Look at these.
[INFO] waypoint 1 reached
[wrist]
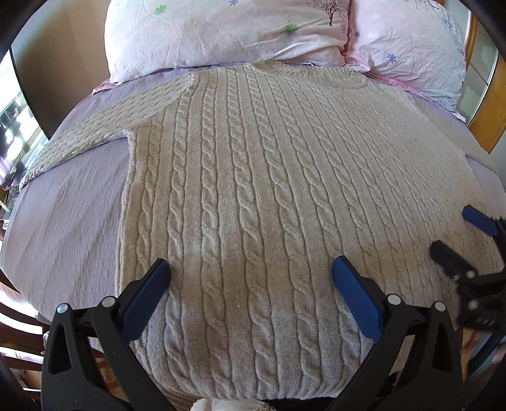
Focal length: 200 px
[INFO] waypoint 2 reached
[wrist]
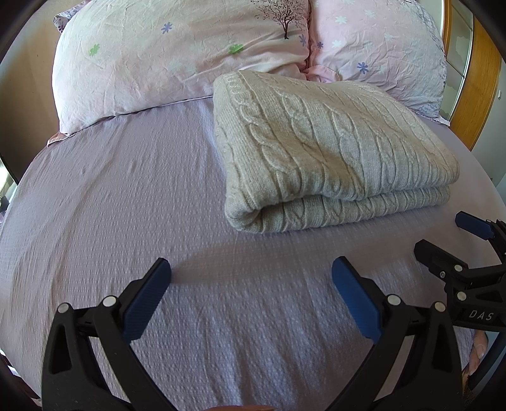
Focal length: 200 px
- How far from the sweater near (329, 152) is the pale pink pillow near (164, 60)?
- approximately 0.271 m
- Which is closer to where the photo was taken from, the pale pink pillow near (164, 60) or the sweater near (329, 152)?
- the sweater
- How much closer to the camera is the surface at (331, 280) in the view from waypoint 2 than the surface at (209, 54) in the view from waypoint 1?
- 0.161 m
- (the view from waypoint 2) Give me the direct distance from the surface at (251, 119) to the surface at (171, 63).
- approximately 0.221 m
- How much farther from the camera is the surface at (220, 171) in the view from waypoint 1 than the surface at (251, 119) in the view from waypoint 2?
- 0.038 m
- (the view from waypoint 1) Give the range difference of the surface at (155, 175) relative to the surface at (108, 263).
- approximately 0.032 m
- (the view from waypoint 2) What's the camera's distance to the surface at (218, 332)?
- approximately 0.089 m
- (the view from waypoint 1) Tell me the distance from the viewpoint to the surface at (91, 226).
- approximately 0.130 m
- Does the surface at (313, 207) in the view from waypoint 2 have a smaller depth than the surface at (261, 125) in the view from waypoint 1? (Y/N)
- Y
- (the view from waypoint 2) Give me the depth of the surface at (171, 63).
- approximately 0.209 m
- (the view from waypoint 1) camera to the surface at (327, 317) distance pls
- approximately 0.096 m
